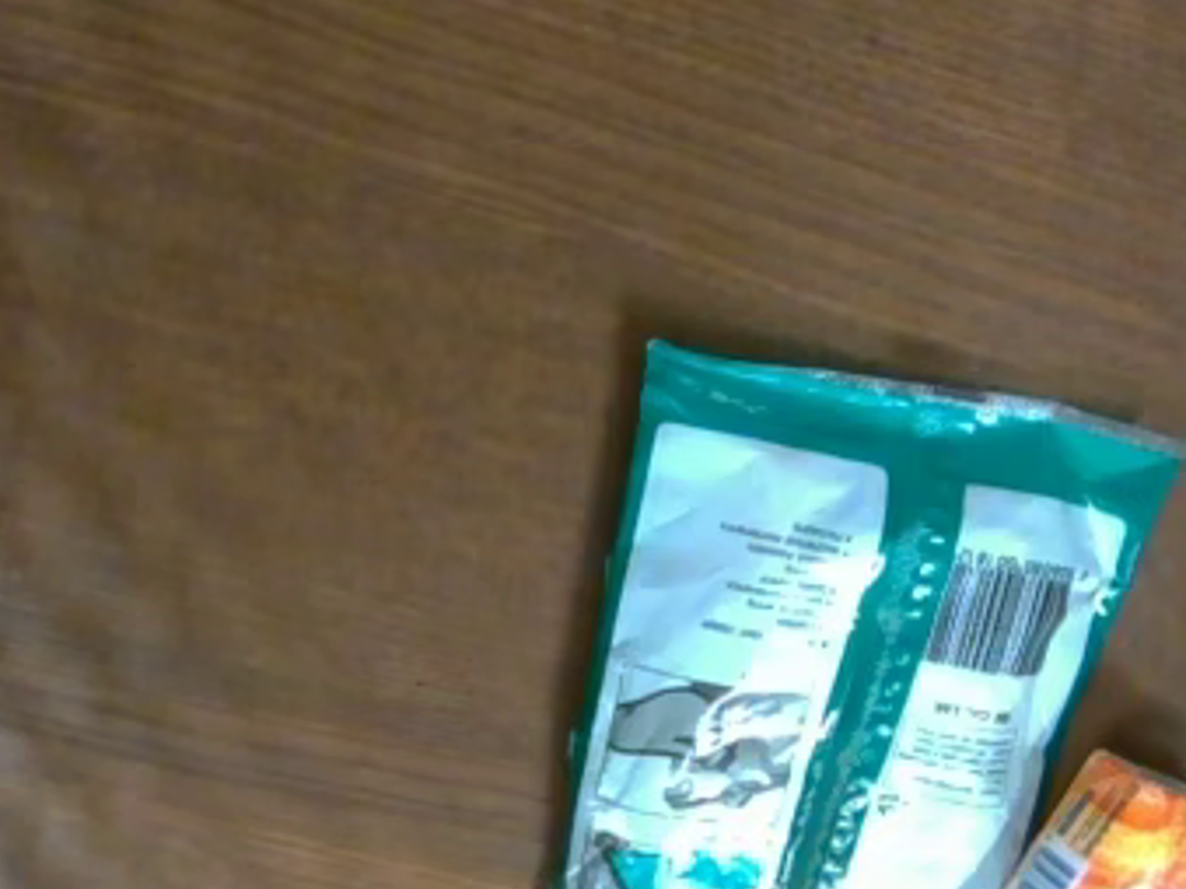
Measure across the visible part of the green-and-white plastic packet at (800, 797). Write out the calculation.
Physical size ≈ 12.7 cm
Edges: (572, 749), (1020, 844)
Apparent size = √((1020 - 572)² + (844 - 749)²) = 458 px
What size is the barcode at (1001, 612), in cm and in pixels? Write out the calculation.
Physical size ≈ 3.0 cm
Edges: (987, 670), (1015, 558)
Apparent size = √((1015 - 987)² + (670 - 558)²) = 115 px
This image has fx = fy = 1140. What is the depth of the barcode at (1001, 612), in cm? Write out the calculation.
Distance from the camera = focal length · physical size / apparent size = 1140 · 3.0 / 115 = 29.7 cm
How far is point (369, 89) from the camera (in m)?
0.269
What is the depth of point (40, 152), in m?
0.269
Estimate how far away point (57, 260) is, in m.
0.275
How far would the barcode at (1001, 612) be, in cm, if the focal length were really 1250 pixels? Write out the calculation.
Distance from the camera = focal length · physical size / apparent size = 1250 · 3.0 / 115 = 32.6 cm
